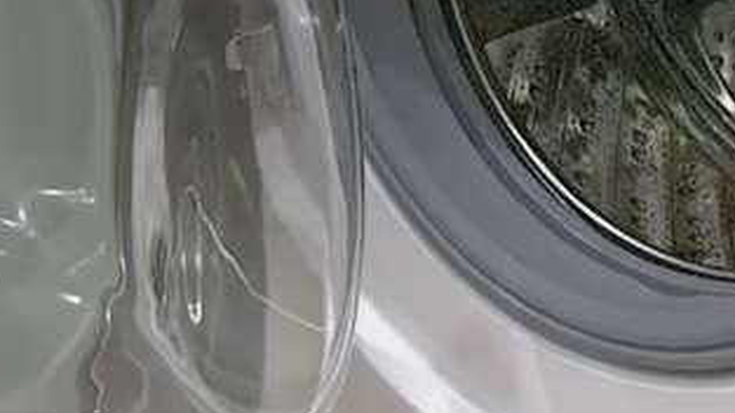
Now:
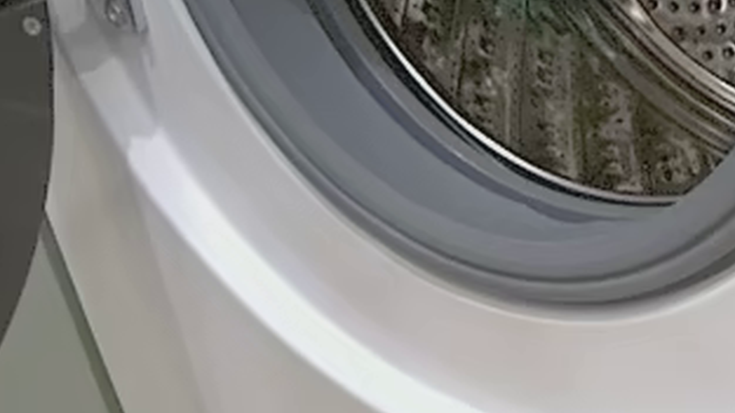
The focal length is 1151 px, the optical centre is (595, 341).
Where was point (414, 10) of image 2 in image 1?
[521, 91]
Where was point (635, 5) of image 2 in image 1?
[724, 92]
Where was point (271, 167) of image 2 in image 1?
[397, 233]
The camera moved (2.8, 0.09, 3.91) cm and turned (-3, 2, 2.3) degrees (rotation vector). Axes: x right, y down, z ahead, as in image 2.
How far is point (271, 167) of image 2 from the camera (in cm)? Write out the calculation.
Same point in image 1: (397, 233)
Lens distortion: small
With the camera's turn undone = (397, 233) rotated by (3, -2, -2.3) degrees = (349, 180)
Disparity in x = 349 - 271 = 78 px
Pixels from centre = 349 - 595 = -246 px
Depth = (focal length × move right - pixels from centre × move ahead) / disparity = (1151 × 2.8 - (-246) × 3.91) / 78 = (3222.8 - (-961.86)) / 78 = 4184.66 / 78 = 53.6 cm
